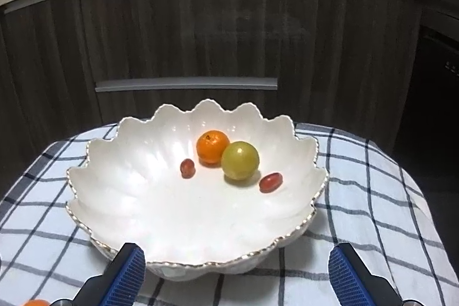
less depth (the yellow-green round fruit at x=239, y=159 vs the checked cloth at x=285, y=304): The checked cloth
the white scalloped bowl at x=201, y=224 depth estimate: 0.325 m
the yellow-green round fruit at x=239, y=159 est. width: 0.049 m
